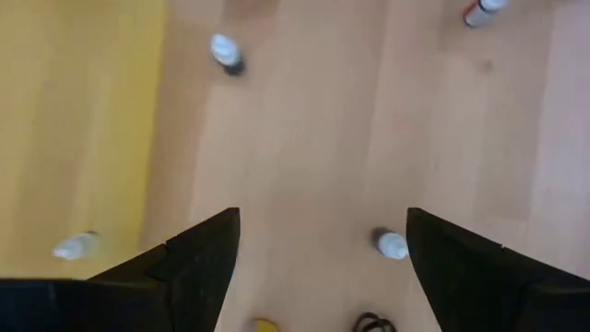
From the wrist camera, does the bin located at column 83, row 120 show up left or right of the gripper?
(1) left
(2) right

1

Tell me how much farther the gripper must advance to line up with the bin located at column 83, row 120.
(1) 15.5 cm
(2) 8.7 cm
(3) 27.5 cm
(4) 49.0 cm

1

